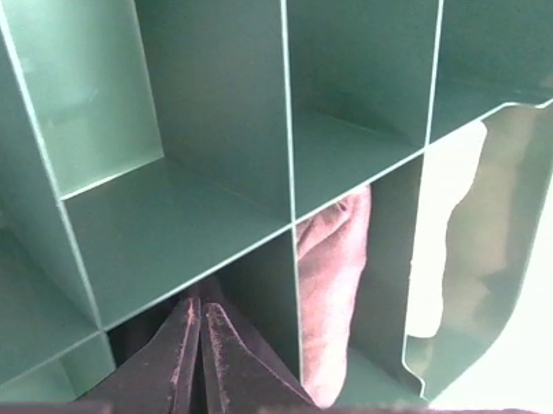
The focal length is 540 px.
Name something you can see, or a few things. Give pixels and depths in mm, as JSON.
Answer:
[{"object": "green tray", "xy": [188, 202], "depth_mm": 168}]

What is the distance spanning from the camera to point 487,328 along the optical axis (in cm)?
26.5

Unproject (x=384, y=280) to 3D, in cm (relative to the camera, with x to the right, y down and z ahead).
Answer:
(4.3, 3.0, 22.5)

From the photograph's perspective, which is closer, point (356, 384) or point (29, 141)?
point (29, 141)

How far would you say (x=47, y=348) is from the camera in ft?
0.401

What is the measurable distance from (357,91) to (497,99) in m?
0.056

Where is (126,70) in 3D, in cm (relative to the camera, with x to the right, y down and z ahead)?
(-4.8, -4.4, 17.2)

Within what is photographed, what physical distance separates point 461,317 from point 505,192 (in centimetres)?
6.5

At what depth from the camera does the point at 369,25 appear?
0.179m

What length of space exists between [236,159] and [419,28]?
2.60 inches

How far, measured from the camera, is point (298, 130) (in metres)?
0.202

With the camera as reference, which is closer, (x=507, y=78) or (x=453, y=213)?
(x=507, y=78)

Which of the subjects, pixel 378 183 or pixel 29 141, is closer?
pixel 29 141

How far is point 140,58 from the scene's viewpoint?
0.174 m

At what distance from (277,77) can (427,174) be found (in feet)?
0.288

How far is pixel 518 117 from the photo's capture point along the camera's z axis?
0.220 metres

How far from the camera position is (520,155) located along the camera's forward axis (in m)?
0.229

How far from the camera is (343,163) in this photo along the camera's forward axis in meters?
0.183
